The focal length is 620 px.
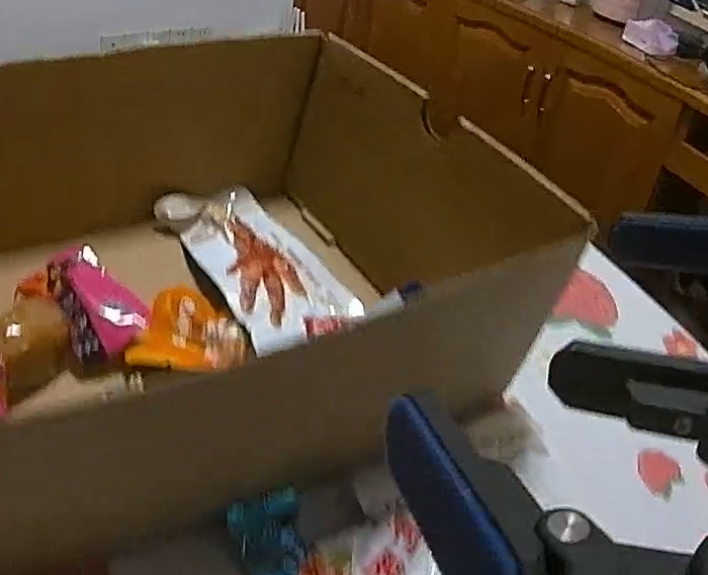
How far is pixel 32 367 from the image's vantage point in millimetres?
274

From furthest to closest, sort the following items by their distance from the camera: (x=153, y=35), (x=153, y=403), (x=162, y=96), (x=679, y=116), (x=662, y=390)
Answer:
(x=153, y=35) → (x=679, y=116) → (x=162, y=96) → (x=153, y=403) → (x=662, y=390)

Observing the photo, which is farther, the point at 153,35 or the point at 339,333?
the point at 153,35

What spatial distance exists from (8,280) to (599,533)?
0.352m

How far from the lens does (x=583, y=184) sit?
146.4 centimetres

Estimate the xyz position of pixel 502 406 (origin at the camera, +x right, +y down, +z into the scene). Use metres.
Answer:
(0.084, 0.065, 0.334)

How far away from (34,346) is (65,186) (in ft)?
0.408

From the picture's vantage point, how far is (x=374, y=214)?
39.0cm

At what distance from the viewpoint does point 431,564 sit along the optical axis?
26.3 cm

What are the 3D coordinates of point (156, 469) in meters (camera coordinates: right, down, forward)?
(-0.061, 0.060, 0.188)

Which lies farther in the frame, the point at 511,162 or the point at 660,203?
the point at 660,203

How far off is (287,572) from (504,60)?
1.552m

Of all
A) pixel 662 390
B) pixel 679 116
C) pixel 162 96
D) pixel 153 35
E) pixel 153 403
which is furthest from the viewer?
pixel 153 35

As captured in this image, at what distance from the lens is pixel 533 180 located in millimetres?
294

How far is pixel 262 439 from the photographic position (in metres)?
0.212

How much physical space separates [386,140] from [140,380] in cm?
20.0

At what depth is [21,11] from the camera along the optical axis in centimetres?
165.5

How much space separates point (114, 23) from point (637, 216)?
210.1 centimetres

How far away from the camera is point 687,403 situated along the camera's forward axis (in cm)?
12.9

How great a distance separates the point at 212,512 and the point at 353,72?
27.5 centimetres

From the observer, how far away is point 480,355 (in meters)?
0.277

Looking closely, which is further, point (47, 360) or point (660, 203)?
point (660, 203)

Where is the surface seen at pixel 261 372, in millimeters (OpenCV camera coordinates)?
(-27, 25, 180)
